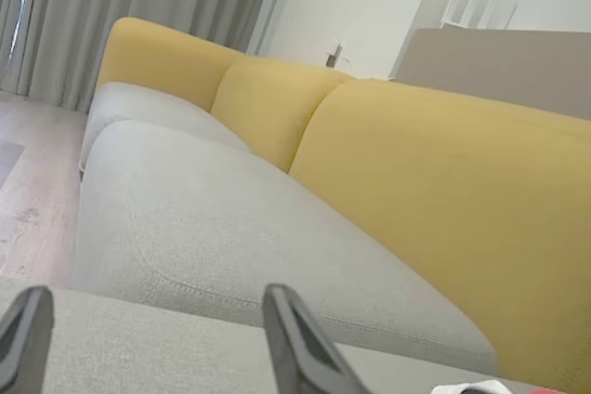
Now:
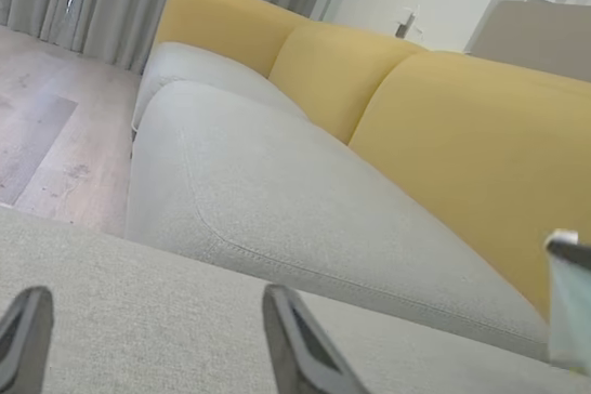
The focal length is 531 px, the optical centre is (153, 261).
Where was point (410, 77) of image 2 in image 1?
[341, 105]
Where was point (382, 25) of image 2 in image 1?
[313, 56]
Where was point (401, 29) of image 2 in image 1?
[330, 60]
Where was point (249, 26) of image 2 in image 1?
[188, 63]
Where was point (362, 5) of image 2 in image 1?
[293, 39]
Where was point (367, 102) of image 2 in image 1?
[303, 130]
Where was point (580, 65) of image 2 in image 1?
[494, 85]
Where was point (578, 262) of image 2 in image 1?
moved
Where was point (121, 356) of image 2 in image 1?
out of view
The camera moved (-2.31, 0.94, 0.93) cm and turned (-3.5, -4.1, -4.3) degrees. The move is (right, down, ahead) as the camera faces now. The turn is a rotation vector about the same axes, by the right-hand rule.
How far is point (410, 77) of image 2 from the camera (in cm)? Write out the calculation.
Match in image 1: (341, 105)
Lens distortion: small
Without the rotation = (341, 105) rotated by (3.5, 4.1, 4.3) degrees = (402, 81)
Disparity in x = 402 - 410 = -8 px, too small to triangulate
Depth by eye ≈ 141.6 cm
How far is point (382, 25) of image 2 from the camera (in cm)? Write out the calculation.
Match in image 1: (313, 56)
Lens distortion: small
Without the rotation = (313, 56) rotated by (3.5, 4.1, 4.3) degrees = (377, 27)
Disparity in x = 377 - 382 = -5 px, too small to triangulate
Depth by eye ≈ 233.4 cm
